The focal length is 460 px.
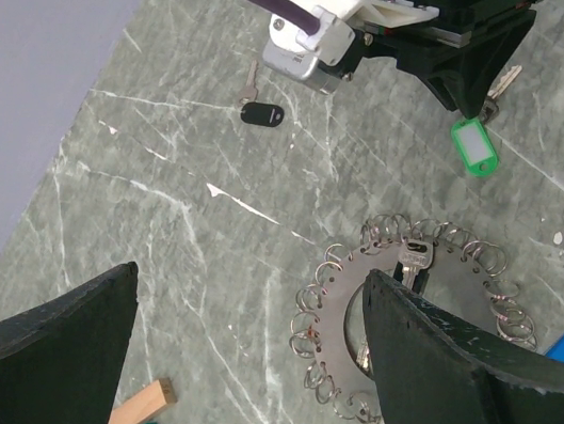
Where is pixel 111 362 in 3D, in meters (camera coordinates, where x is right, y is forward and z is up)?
(-0.047, 0.123, -0.041)

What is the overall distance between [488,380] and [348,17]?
0.187 m

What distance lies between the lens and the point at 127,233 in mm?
504

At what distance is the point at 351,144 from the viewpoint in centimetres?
40.2

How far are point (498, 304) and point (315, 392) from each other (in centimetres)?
14.8

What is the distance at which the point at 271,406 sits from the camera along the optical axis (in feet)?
1.208

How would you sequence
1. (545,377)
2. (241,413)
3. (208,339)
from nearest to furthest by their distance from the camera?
(545,377)
(241,413)
(208,339)

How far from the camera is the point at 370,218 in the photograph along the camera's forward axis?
0.375 m

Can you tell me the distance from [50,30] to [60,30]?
0.012 m

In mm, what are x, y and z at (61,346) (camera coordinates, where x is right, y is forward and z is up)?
(-46, 93, -28)

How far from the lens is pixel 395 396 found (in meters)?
0.112

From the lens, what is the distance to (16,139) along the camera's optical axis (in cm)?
57.7

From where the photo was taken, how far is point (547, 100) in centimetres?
33.6

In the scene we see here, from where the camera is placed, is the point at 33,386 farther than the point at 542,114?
No

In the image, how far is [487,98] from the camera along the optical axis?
35.4cm

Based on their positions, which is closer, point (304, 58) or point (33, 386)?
point (33, 386)

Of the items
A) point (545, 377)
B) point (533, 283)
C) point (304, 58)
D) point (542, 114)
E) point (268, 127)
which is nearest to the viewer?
point (545, 377)

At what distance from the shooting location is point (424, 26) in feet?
0.781

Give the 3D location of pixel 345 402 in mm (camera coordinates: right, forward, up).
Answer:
(47, 339, -141)

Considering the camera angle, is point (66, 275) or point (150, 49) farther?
point (150, 49)

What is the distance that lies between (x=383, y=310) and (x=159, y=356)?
362 mm

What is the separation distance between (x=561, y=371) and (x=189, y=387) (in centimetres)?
38.5

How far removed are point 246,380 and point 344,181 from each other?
0.618 feet
